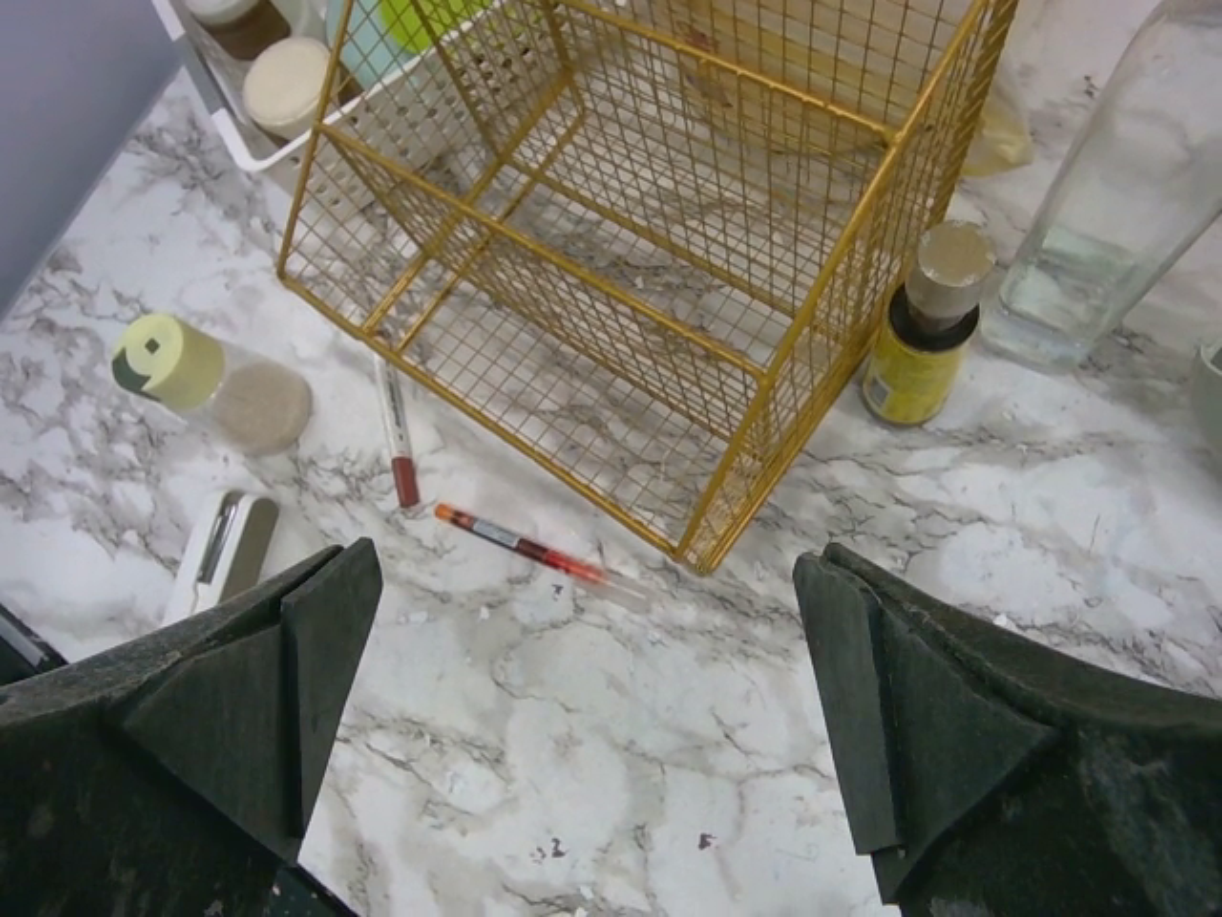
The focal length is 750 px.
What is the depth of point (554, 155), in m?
0.507
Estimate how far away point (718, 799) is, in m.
0.384
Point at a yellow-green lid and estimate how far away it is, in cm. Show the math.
Location: (172, 363)
Opposite edges: (151, 397), (187, 325)
Size in the image = √((187 - 151)² + (397 - 325)²) = 80 px
True size ≈ 4.3 cm
Distance from the camera = focal length · true size / size in the image = 750 · 4.3 / 80 = 40.3 cm
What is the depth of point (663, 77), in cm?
49.0
